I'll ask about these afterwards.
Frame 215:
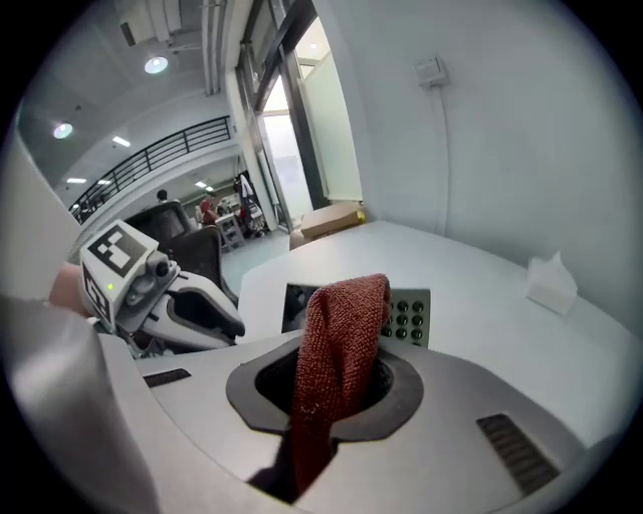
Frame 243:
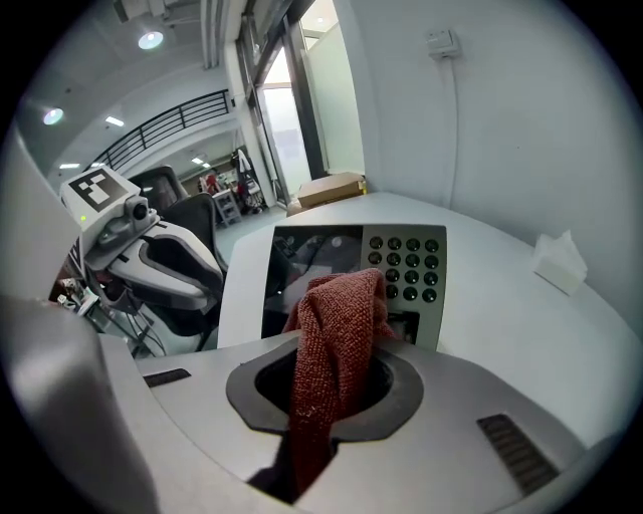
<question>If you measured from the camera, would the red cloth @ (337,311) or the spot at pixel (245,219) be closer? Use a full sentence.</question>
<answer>Of the red cloth @ (337,311) and the spot at pixel (245,219), nearest the camera position is the red cloth @ (337,311).</answer>
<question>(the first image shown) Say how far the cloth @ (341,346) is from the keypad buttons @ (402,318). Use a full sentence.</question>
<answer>The vector from the cloth @ (341,346) to the keypad buttons @ (402,318) has a length of 3.3 inches.</answer>
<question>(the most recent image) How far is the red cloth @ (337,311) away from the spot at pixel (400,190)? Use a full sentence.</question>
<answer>The direct distance between the red cloth @ (337,311) and the spot at pixel (400,190) works out to 23.7 inches.</answer>
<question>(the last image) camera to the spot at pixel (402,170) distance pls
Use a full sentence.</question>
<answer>From the lens, the spot at pixel (402,170) is about 18.8 inches away.</answer>
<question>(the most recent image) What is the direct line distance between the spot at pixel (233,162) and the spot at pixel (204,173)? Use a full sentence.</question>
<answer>The real-world distance between the spot at pixel (233,162) and the spot at pixel (204,173) is approximately 57.2 inches.</answer>
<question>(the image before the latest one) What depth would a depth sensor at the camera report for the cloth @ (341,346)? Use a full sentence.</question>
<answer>The estimated depth of the cloth @ (341,346) from the camera is 2.5 inches.</answer>
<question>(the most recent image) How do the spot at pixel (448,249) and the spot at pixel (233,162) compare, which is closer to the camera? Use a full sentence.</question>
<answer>Of the spot at pixel (448,249) and the spot at pixel (233,162), nearest the camera position is the spot at pixel (448,249).</answer>
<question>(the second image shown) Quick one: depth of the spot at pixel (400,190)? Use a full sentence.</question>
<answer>The camera is separated from the spot at pixel (400,190) by 20.7 inches.</answer>
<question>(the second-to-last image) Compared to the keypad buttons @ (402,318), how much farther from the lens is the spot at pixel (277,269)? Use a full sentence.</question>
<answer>The spot at pixel (277,269) sits deeper in the scene than the keypad buttons @ (402,318), by 13.2 inches.</answer>
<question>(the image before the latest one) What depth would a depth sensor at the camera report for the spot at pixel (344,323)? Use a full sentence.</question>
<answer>Measured from the camera, the spot at pixel (344,323) is 2.7 inches away.</answer>
